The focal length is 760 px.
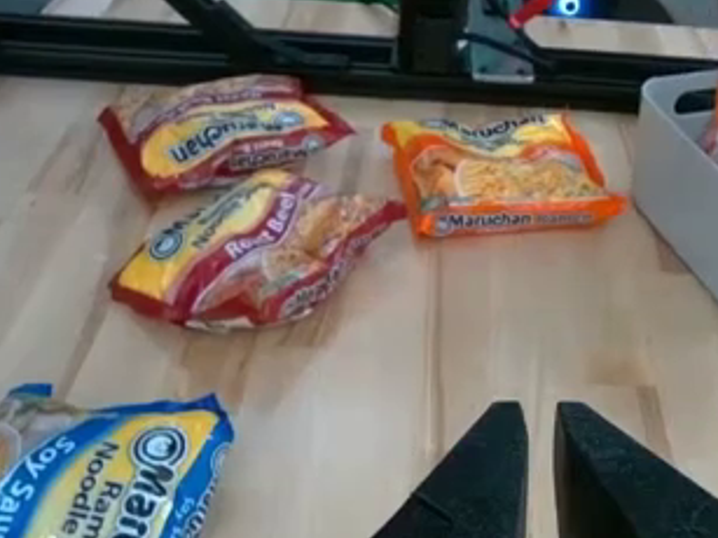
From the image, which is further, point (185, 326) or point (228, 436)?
point (185, 326)

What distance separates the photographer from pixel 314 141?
0.540 meters

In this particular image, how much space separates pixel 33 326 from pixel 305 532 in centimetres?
20.3

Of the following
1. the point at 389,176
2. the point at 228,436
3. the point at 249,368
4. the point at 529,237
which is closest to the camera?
the point at 228,436

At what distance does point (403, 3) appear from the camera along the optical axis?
1.954 feet

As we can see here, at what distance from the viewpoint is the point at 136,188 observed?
54.3 centimetres

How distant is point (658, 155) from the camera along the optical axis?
476 mm

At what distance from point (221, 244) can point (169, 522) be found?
170 mm

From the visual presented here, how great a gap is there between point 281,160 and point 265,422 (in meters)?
0.211

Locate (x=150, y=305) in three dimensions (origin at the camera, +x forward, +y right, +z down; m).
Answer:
(0.435, -0.110, 0.020)

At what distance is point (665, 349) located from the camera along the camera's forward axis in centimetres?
41.4

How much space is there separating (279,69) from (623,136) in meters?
0.280

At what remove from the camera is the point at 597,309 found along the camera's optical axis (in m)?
0.441

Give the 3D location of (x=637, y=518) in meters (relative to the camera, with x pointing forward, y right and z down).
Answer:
(0.066, 0.025, 0.023)

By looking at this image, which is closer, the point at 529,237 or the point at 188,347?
the point at 188,347

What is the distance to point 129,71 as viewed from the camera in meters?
0.654

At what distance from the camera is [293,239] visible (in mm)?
448

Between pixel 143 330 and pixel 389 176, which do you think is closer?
pixel 143 330

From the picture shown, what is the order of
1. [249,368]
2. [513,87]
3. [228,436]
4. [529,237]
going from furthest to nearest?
[513,87]
[529,237]
[249,368]
[228,436]

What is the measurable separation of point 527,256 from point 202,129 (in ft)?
0.762

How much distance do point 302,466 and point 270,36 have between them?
1.337 ft

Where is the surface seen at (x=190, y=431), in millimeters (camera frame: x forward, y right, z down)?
(341, -71, 71)

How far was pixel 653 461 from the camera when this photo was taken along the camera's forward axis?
79mm
